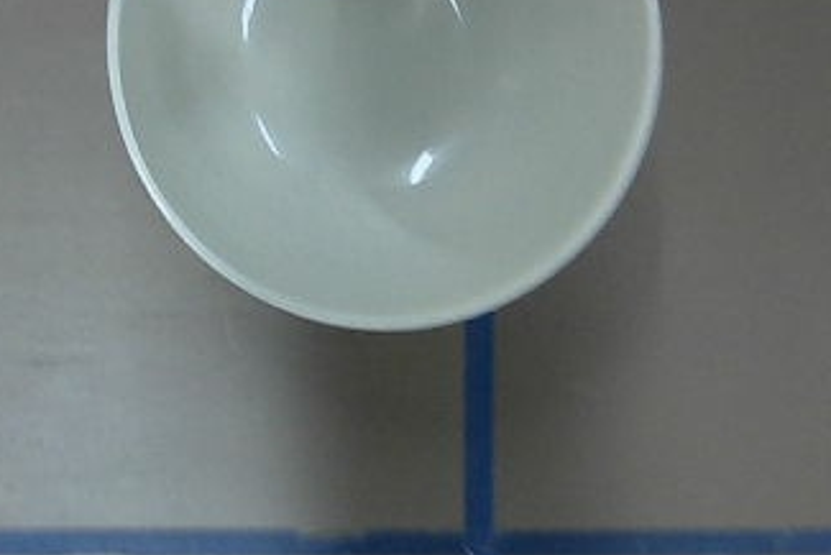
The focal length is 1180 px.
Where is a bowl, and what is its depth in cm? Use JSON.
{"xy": [387, 26], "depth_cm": 37.4}
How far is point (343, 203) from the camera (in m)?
0.381
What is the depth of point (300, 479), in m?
0.393
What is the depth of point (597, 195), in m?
0.341
